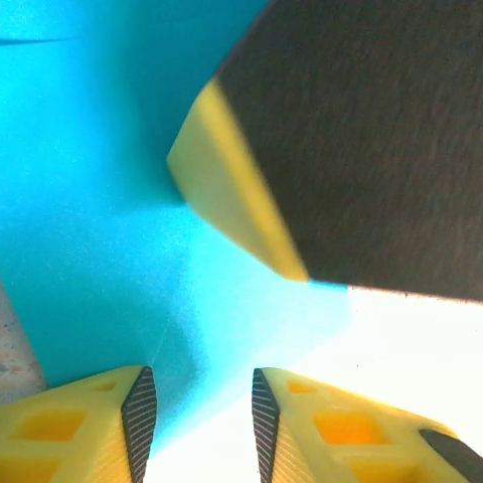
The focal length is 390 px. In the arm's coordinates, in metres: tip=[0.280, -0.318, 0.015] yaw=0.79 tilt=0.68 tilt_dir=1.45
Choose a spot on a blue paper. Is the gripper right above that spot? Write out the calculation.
Blue paper: at (59, 130)
Going straight down, the gripper lands at: (184, 373)
Offset right in the image: about -0.029 m
Offset up in the image: about 0.058 m
Image right, in the arm's axes = (cos(yaw), sin(yaw)) = (cos(0.79), sin(0.79)) = (0.704, 0.710)
Image up, in the arm's axes = (-sin(yaw), cos(yaw)) = (-0.710, 0.704)
Move = offset right * image right + offset up * image up = -0.029 * (0.704, 0.710) + 0.058 * (-0.710, 0.704) = (-0.062, 0.020) m
Target = tip + move = (0.280, -0.318) + (-0.062, 0.020) = (0.218, -0.298) m
Length of the move = sqrt((-0.062)^2 + 0.020^2) = 0.065 m
Lined up (within 0.02 m)? 0.065 >= 0.02, so no
